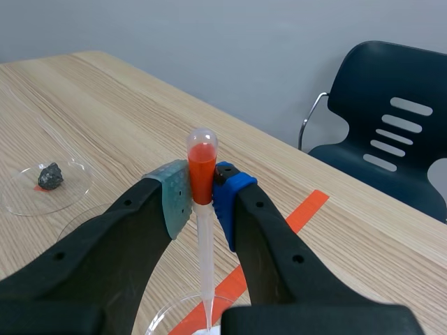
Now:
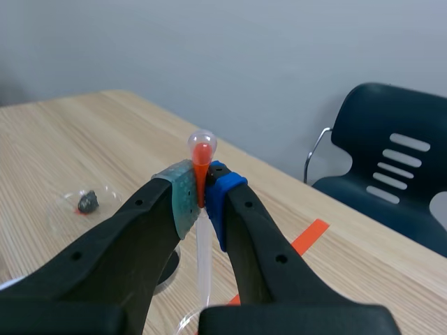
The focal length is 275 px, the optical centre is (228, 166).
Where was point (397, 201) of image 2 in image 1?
[394, 169]
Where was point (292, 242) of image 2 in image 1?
[287, 217]
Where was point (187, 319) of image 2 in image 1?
[165, 311]
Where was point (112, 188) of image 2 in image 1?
[81, 159]
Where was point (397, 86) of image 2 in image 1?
[400, 44]
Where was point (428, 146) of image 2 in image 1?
[430, 110]
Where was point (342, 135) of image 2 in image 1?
[339, 100]
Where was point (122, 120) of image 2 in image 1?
[96, 84]
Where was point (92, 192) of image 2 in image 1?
[54, 165]
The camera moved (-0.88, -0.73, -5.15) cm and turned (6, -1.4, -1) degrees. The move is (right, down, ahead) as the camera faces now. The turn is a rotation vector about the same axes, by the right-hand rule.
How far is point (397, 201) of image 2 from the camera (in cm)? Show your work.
In image 1: (394, 169)
Lens distortion: small
With the camera's turn undone = (394, 169) rotated by (-6, 1.4, 1) degrees = (404, 201)
Parallax in x = 404 - 397 = 7 px, too small to triangulate
Depth by eye: about 92.3 cm
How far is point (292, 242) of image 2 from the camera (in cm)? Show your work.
In image 1: (287, 217)
Lens distortion: small
With the camera's turn undone = (287, 217) rotated by (-6, 1.4, 1) degrees = (295, 249)
Parallax in y = 249 - 242 = 7 px, too small to triangulate
Depth by eye: about 34.9 cm
